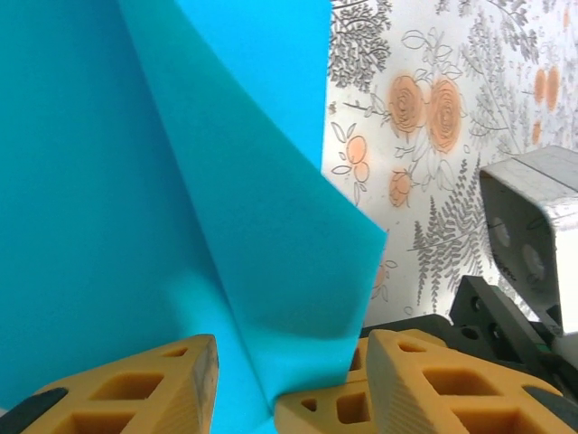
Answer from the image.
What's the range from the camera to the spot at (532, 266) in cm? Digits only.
10.4
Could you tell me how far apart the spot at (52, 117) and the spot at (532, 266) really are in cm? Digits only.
13.1
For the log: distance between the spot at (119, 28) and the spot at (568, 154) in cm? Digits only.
12.2
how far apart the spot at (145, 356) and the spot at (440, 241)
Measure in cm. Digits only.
18.0
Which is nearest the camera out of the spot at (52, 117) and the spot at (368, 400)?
spot at (52, 117)
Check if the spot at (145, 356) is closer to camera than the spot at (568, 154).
yes
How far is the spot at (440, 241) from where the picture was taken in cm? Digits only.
20.9
